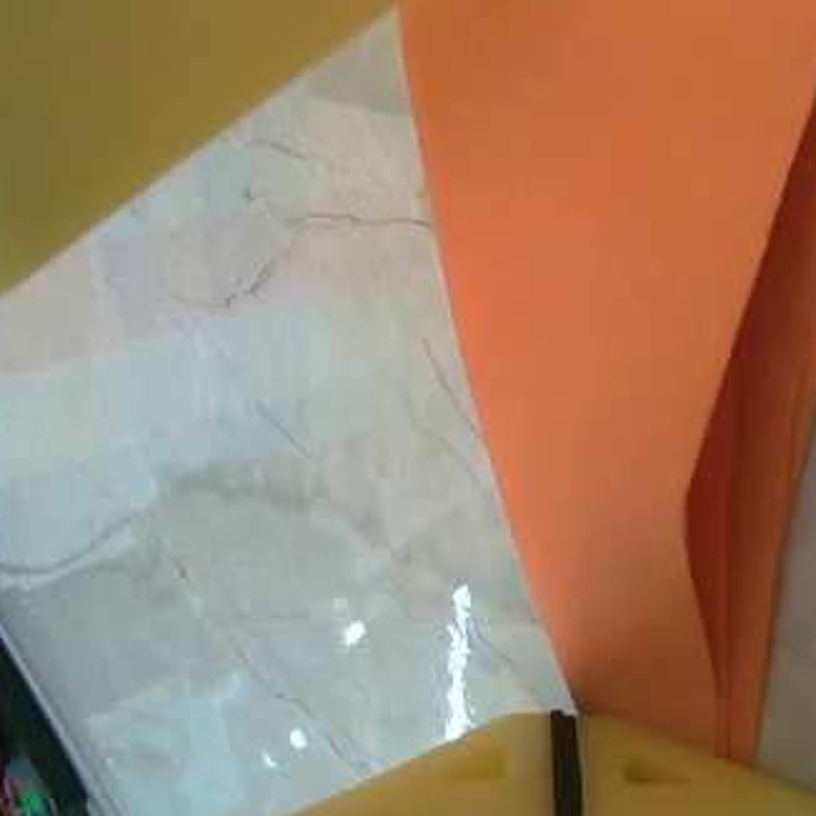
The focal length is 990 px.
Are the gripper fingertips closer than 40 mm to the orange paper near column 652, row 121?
nope
